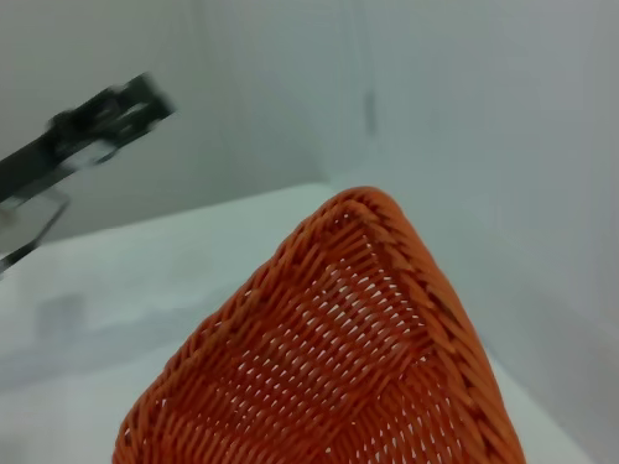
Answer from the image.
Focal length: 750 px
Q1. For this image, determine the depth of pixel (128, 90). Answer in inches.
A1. 22.7

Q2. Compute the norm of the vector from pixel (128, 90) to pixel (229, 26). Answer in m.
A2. 0.605

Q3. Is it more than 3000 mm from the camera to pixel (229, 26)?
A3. No.

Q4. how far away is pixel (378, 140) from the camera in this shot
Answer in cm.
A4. 71.7

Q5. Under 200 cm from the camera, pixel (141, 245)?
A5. Yes.

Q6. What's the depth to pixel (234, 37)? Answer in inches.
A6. 44.6

